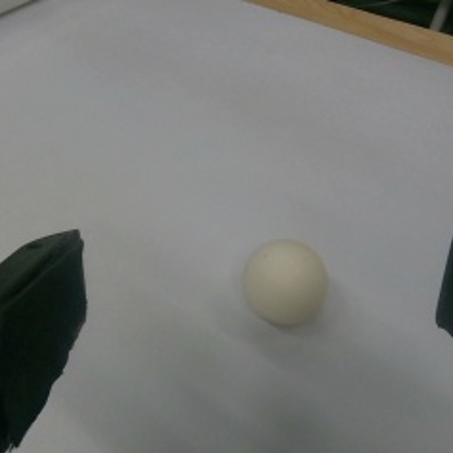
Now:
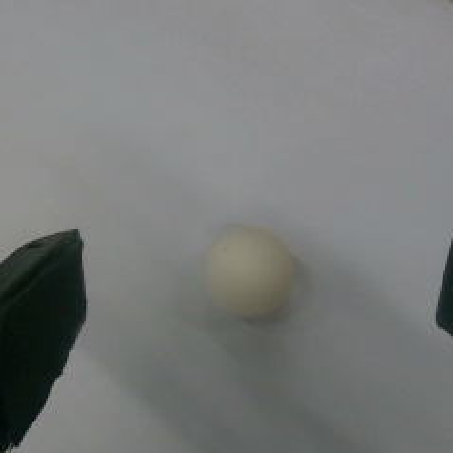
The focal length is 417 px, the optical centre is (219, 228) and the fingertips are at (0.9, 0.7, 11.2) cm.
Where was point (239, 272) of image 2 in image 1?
[277, 277]
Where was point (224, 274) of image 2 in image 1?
[262, 279]
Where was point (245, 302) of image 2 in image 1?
[279, 308]
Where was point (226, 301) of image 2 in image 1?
[263, 306]
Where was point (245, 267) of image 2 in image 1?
[282, 272]
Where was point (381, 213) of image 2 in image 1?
[404, 233]
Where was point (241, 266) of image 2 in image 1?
[279, 271]
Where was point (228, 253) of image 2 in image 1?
[267, 259]
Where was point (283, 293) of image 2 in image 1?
[317, 303]
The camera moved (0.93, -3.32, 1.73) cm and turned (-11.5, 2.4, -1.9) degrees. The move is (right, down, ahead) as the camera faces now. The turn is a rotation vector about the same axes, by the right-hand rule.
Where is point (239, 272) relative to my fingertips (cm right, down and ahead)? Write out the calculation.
Match in image 1: (277, 277)
Lens distortion: small
With the camera's turn undone = (277, 277) rotated by (11.5, -2.4, 1.9) degrees = (259, 195)
Shift in y = 195 - 272 = -77 px
Pixels from centre = 195 - 228 = -33 px
Depth = (focal length * move down - pixels from centre * move ahead) / shift = (417 * (-3.32) - (-33) * 1.73) / (-77) = (-1384.44 - (-57.09)) / (-77) = -1327.35 / (-77) = 17.2 cm
Right of the camera = (x - centre x) * depth / focal length = (239 - 219) * 17.2 / 417 = 0.8 cm
Down from the camera = (y - centre y) * depth / focal length = (272 - 228) * 17.2 / 417 = 1.8 cm
Offset = (right, down, depth) - fingertips = (0.8, 1.8, 17.2) - (0.9, 0.7, 11.2) = (-0.1, 1.1, 6.0) cm
Would closing now pinch that exact spot? no
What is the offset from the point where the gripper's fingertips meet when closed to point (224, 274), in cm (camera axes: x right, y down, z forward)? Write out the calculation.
Match in image 1: (262, 279)
Lens distortion: small
With the camera's turn undone = (262, 279) rotated by (11.5, -2.4, 1.9) degrees = (244, 196)
Shift in y = 196 - 274 = -78 px
Pixels from centre = 196 - 228 = -32 px
Depth = (focal length * move down - pixels from centre * move ahead) / shift = (417 * (-3.32) - (-32) * 1.73) / (-78) = (-1384.44 - (-55.36)) / (-78) = -1329.08 / (-78) = 17.0 cm
Right of the camera = (x - centre x) * depth / focal length = (224 - 219) * 17.0 / 417 = 0.2 cm
Down from the camera = (y - centre y) * depth / focal length = (274 - 228) * 17.0 / 417 = 1.9 cm
Offset = (right, down, depth) - fingertips = (0.2, 1.9, 17.0) - (0.9, 0.7, 11.2) = (-0.7, 1.2, 5.8) cm
Would closing now pinch that exact spot? no
